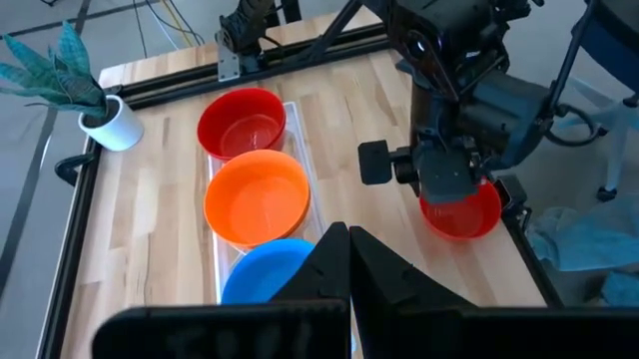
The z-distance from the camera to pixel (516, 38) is 185.1 cm.
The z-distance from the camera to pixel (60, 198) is 170.5 cm.
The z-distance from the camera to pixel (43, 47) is 246.2 cm.
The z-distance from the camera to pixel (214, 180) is 37.3 cm.
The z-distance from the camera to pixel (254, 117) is 47.9 cm.
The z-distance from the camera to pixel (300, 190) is 39.1 cm.
